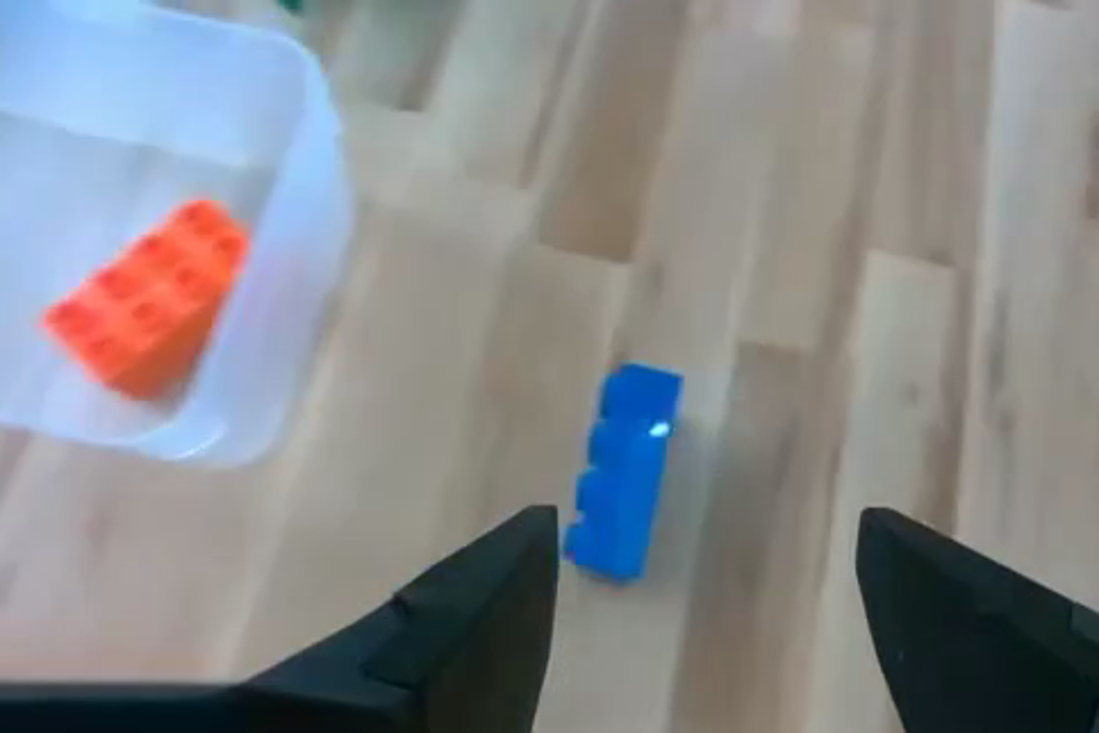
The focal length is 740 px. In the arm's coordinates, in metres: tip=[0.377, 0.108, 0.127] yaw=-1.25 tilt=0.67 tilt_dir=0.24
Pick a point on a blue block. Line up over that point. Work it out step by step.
Blue block: at (610, 533)
Spot straight below the gripper: (659, 610)
Error right in the image ≈ -0.017 m
Error up in the image ≈ 0.019 m
Image right, in the arm's axes = (cos(yaw), sin(yaw)) = (cos(-1.25), sin(-1.25)) = (0.315, -0.949)
Image up, in the arm's axes = (-sin(yaw), cos(yaw)) = (0.949, 0.315)
Move = error right · image right + error up · image up = -0.017 · (0.315, -0.949) + 0.019 · (0.949, 0.315) = (0.013, 0.022) m
New position = tip + move = (0.377, 0.108) + (0.013, 0.022) = (0.390, 0.130) m
Length of the move = √(0.013² + 0.022²) = 0.026 m
Already lined up (within 0.02 m)? 0.026 ≥ 0.02, so no
